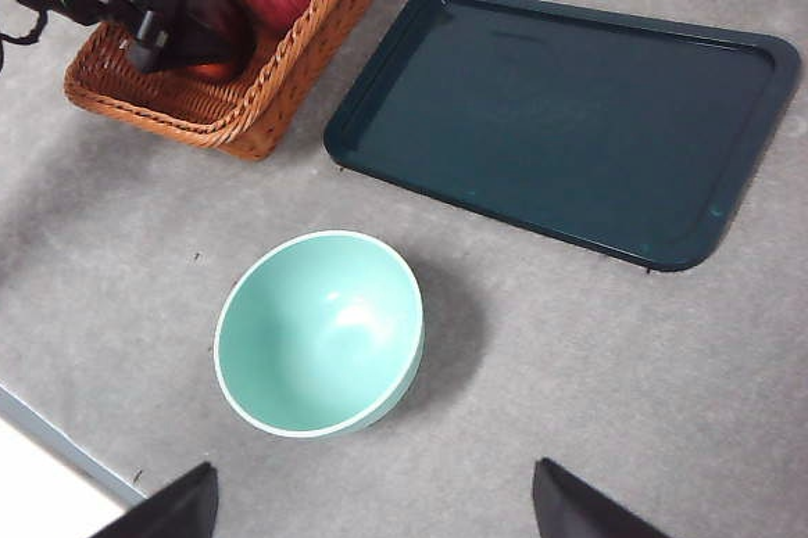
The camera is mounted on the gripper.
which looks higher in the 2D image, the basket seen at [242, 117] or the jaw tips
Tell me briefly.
In the 2D image, the basket seen at [242, 117] appears higher than the jaw tips.
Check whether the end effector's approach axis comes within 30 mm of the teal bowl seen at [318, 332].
Nope.
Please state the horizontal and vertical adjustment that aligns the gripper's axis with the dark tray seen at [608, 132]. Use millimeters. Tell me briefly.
It's 142 mm to the right and 47 mm up.
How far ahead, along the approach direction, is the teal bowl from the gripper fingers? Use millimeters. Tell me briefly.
Looks like 262 mm.
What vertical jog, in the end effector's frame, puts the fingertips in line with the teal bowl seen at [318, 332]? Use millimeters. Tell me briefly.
Move the gripper 71 mm down.
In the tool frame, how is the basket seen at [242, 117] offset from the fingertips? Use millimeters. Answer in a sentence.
Move the gripper 86 mm to the left, 54 mm up and 326 mm forward.
